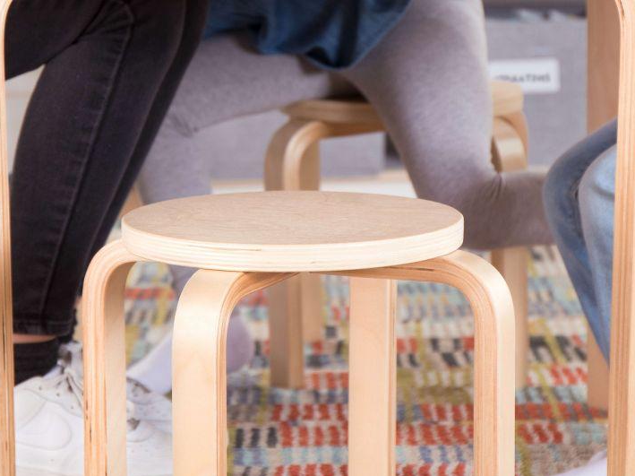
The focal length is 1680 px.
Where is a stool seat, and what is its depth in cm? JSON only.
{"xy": [292, 231], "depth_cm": 129.1}
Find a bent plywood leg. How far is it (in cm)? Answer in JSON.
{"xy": [201, 461], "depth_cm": 130.7}
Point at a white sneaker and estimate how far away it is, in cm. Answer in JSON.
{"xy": [54, 445], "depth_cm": 166.3}
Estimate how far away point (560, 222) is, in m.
1.628
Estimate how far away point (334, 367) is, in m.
2.195
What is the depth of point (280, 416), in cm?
198.3
